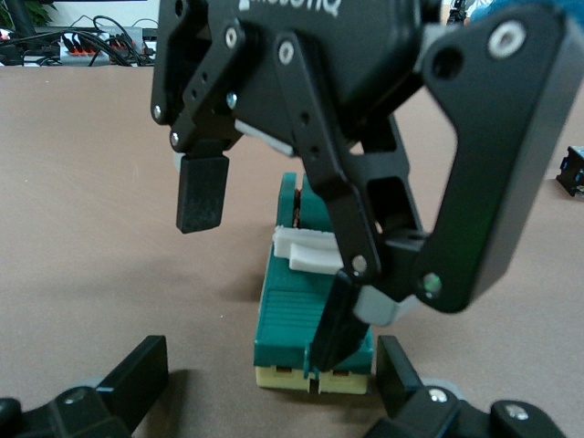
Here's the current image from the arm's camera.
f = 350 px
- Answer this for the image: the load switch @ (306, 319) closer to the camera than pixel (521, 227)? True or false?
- False
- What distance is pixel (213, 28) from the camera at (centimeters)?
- Approx. 11.8cm
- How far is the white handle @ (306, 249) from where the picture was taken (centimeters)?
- Approx. 14.1cm
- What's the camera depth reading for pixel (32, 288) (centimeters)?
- Approx. 18.7cm
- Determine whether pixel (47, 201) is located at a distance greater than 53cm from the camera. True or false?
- False
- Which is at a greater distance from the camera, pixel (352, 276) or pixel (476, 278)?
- Pixel (352, 276)
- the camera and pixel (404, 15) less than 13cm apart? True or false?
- True
